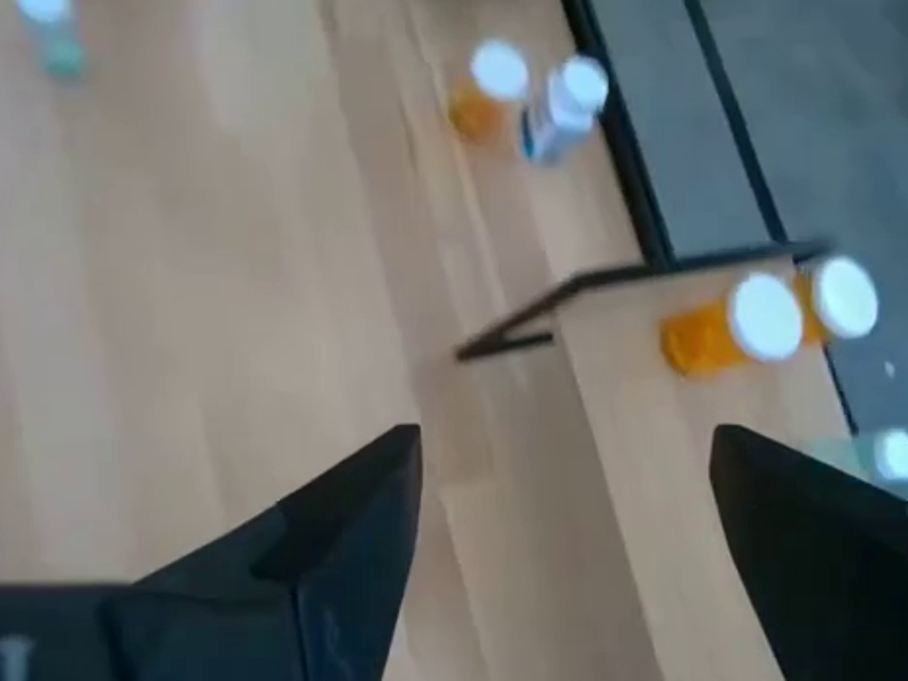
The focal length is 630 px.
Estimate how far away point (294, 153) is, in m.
0.47
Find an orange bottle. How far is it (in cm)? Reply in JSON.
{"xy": [744, 329], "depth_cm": 31.9}
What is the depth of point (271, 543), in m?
0.07
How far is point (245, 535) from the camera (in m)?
0.07
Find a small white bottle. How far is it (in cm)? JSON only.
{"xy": [65, 61], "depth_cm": 40.7}
